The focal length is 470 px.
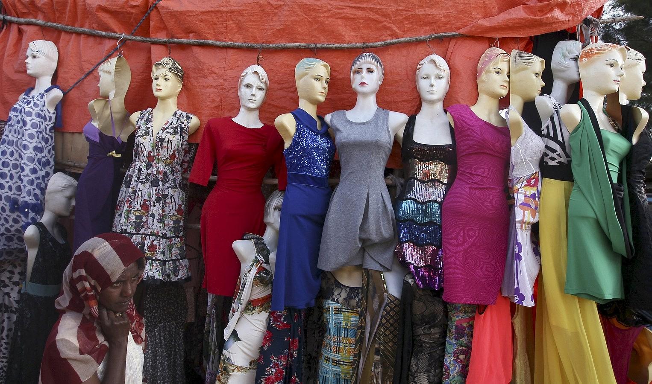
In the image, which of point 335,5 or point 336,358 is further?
point 335,5

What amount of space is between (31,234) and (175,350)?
1249 millimetres

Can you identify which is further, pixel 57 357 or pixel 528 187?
pixel 528 187

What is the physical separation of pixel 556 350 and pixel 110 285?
7.51 feet

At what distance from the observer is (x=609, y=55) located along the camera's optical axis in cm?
261

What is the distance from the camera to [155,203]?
314 cm

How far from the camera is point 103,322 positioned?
2080mm

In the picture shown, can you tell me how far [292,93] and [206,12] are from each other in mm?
923

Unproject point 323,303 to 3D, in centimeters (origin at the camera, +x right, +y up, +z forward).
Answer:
(-1, -69, 289)

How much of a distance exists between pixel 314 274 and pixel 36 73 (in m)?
2.74

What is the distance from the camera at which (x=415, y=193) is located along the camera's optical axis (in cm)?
282

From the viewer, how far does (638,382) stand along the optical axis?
8.84 ft

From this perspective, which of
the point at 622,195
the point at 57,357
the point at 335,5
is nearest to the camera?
the point at 57,357

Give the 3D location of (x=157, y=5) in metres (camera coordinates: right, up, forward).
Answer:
(-1.31, 1.46, 3.64)

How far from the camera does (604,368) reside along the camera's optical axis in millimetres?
2367

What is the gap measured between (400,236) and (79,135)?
2.70 meters

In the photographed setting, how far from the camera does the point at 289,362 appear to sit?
2.86 metres

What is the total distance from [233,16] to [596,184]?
8.87 feet

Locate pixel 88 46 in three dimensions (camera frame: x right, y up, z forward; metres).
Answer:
(-1.93, 1.18, 3.79)

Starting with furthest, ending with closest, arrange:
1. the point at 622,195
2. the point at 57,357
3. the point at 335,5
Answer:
the point at 335,5 > the point at 622,195 > the point at 57,357

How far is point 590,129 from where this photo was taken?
249cm

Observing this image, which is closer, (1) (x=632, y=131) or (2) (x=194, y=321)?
(1) (x=632, y=131)

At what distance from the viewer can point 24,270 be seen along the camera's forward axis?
3.53m
